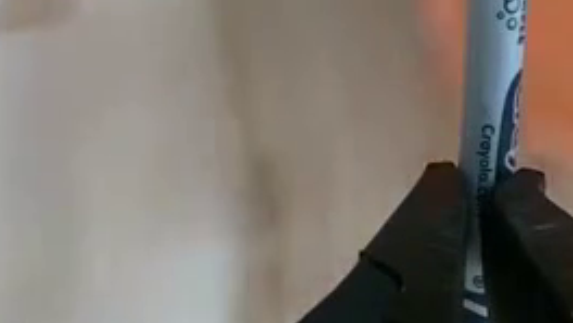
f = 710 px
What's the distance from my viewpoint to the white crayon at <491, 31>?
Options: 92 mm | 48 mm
92 mm
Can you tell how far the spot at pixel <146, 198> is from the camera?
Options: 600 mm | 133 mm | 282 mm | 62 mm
282 mm
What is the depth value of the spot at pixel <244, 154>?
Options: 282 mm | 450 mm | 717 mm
282 mm
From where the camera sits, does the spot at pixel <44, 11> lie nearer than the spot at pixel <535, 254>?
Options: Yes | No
No
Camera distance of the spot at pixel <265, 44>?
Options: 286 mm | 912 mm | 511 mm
286 mm
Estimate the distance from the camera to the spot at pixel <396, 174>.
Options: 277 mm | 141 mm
277 mm
